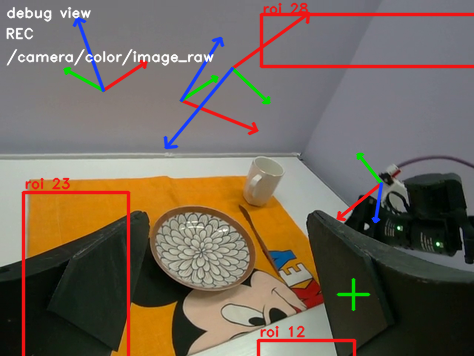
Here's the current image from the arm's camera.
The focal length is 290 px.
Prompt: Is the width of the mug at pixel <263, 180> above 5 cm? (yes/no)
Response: Yes

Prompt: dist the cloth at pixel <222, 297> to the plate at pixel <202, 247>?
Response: About 10.8 cm

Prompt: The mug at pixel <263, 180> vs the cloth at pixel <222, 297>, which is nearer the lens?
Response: The cloth

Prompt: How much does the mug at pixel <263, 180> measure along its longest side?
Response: About 12.8 cm

